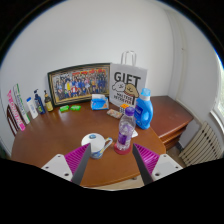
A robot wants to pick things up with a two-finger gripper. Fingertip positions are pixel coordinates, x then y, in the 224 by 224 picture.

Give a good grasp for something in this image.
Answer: [[118, 115], [138, 118]]

